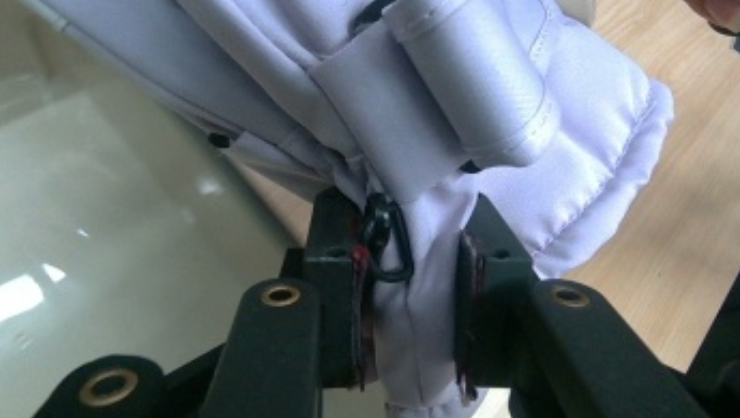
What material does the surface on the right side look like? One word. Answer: wood
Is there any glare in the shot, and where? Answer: Yes, there are bright reflections on the glossy surface at the lower left.
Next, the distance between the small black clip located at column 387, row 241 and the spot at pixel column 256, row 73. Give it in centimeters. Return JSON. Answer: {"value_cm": 3.9}
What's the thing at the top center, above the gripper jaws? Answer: pale lavender padded fabric item
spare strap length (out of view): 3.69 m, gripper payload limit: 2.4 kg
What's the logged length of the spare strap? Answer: 3.69 m
